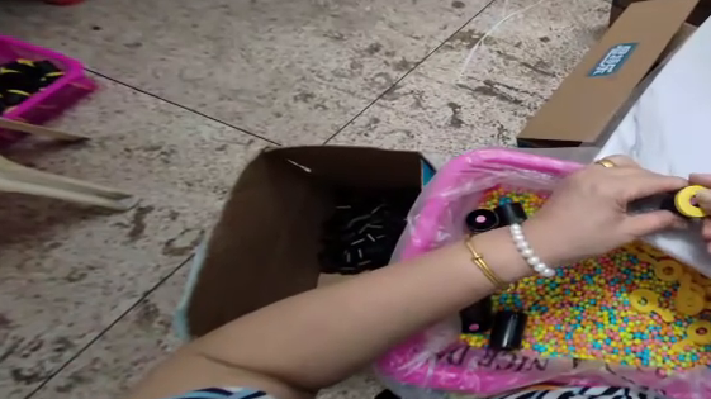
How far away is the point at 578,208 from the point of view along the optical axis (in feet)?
0.818

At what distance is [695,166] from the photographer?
0.277m

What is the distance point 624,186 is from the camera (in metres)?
0.239

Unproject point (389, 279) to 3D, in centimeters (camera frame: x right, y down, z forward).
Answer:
(1.9, 7.0, 31.2)

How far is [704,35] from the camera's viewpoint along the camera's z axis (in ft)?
1.023

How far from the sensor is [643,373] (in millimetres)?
326

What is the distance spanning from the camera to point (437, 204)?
0.376 metres

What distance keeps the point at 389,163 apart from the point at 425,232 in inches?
35.50

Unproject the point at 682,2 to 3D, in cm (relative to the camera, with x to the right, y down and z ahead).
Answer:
(54.2, -50.8, 59.4)

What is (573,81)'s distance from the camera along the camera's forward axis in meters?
0.666

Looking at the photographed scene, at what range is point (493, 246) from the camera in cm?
28.5

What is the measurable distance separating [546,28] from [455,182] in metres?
1.118

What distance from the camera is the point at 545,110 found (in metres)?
0.666

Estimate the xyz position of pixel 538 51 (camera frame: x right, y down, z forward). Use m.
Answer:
(0.448, -0.576, 1.125)

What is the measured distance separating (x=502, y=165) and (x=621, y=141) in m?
0.114
